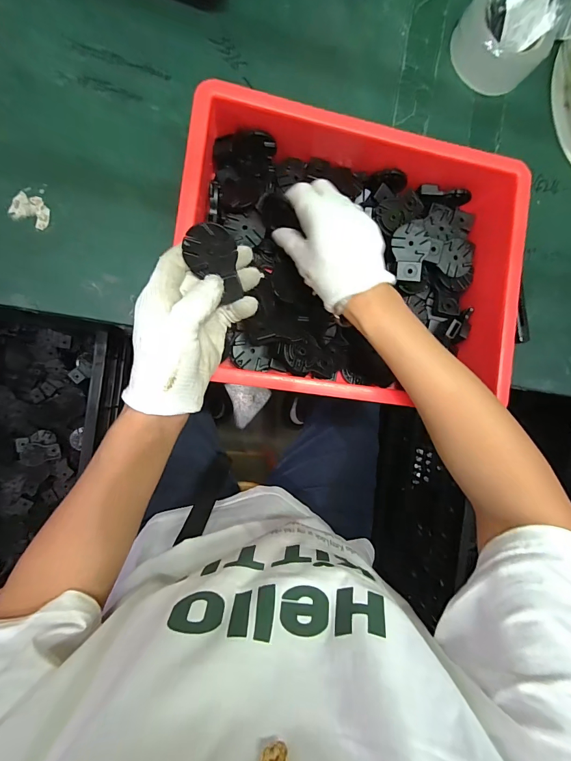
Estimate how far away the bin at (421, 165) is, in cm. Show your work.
Edge pixels: (174, 242), (526, 242)
Physical size ≈ 37.8 cm
Size in the image = 526 - 174 = 352 px
Focal length ≈ 370 px
Depth = focal length · physical size / size in the image = 370 · 37.8 / 352 = 39.7 cm
